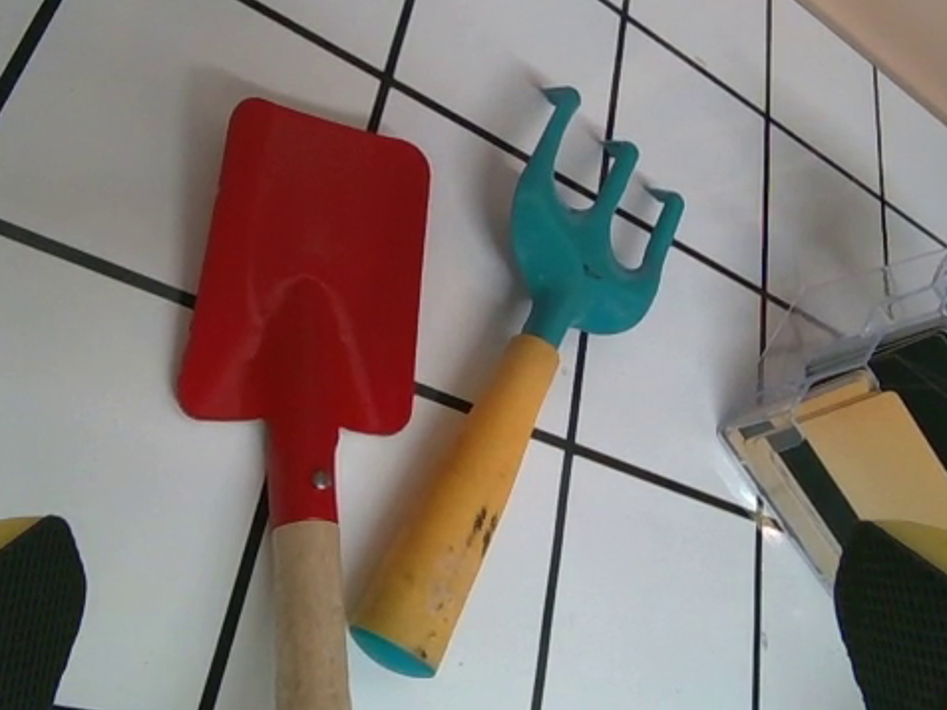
the red shovel at pixel (307, 265) horizontal offset from tool tip: 4.1 centimetres to the left
measured depth of the tan card at pixel (880, 464): 29.2 centimetres
the yellow handle at pixel (482, 484) distance (gripper tips): 12.8 centimetres
lateral correction for the tan card at pixel (880, 464): right
the red shovel at pixel (307, 265) along-axis offset from the jaw tips: 12.8 centimetres
